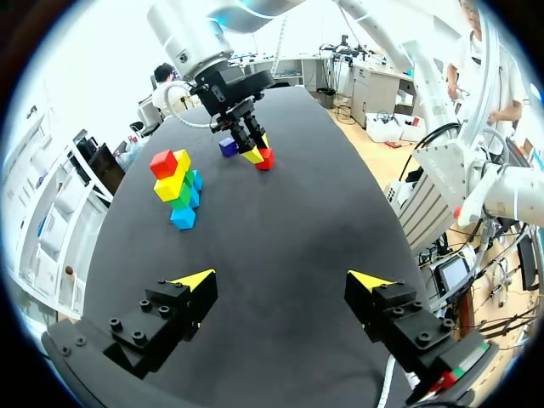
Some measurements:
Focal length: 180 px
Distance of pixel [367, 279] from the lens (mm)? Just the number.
88
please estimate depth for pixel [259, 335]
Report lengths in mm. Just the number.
174
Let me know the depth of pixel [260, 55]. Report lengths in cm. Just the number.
183.8
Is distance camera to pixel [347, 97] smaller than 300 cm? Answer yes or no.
yes
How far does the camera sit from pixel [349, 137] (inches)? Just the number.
68.3
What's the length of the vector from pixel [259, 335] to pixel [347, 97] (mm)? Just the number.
2794
